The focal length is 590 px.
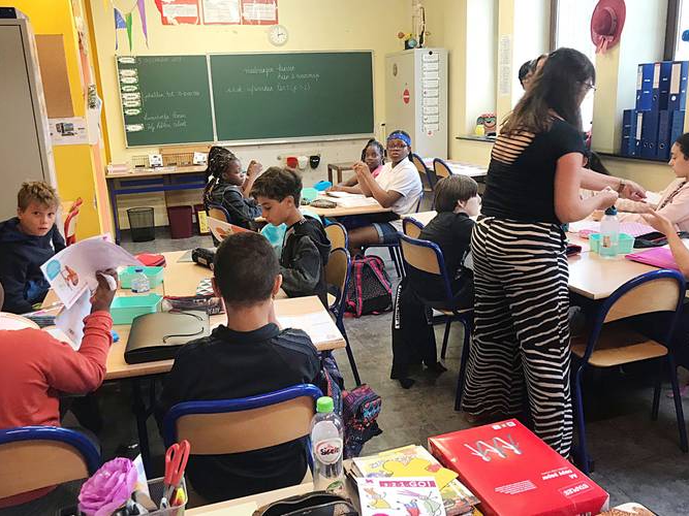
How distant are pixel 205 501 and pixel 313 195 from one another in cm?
345

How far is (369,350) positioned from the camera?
3633mm

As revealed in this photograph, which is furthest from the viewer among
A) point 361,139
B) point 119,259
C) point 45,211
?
point 361,139

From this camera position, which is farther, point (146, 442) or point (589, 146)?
point (589, 146)

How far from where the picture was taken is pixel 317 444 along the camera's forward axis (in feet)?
3.84

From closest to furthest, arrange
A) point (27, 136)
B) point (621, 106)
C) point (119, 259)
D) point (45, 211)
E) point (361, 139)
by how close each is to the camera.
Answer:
point (119, 259) < point (45, 211) < point (27, 136) < point (621, 106) < point (361, 139)

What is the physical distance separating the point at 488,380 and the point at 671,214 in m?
1.41

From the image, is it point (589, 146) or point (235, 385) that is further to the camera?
point (589, 146)

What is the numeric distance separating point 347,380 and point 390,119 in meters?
5.07

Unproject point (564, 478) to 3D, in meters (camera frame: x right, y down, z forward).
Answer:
(0.45, 0.45, 1.19)

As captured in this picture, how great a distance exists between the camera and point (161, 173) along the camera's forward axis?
22.0ft

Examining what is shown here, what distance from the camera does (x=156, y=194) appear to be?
7261mm

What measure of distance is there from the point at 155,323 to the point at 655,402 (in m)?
2.25

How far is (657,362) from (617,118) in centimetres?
238

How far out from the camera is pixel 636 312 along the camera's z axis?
7.33 feet

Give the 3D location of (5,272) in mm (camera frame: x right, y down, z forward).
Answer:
(-1627, 72, 2860)

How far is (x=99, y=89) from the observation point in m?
6.85

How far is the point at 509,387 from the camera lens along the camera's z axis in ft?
8.59

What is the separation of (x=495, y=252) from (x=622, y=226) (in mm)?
1283

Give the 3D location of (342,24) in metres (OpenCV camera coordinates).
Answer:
(-0.03, -2.97, 7.49)

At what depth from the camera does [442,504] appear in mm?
1067

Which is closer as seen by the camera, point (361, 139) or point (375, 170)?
point (375, 170)

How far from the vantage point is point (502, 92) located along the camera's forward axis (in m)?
6.22
